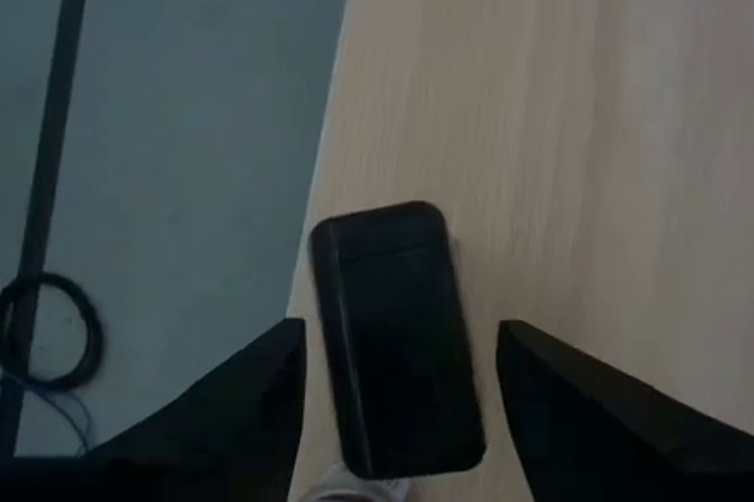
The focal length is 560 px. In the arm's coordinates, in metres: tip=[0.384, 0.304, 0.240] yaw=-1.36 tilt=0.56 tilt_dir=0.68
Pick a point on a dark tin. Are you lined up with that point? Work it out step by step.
Dark tin: at (396, 340)
Going straight down, the gripper lands at: (409, 347)
Gap right in the picture ≈ -0.003 m
Gap up in the picture ≈ 0.002 m
Picture right, in the arm's axes = (cos(yaw), sin(yaw)) = (cos(-1.36), sin(-1.36)) = (0.209, -0.978)
Picture up, in the arm's axes = (-sin(yaw), cos(yaw)) = (0.978, 0.209)
Move = gap right × picture right + gap up × picture up = -0.003 × (0.209, -0.978) + 0.002 × (0.978, 0.209) = (0.001, 0.003) m
Goal = tip + move = (0.384, 0.304) + (0.001, 0.003) = (0.385, 0.307) m
Distance to move = √(0.001² + 0.003²) = 0.003 m
Lined up (within 0.02 m)? 0.003 < 0.02, so yes
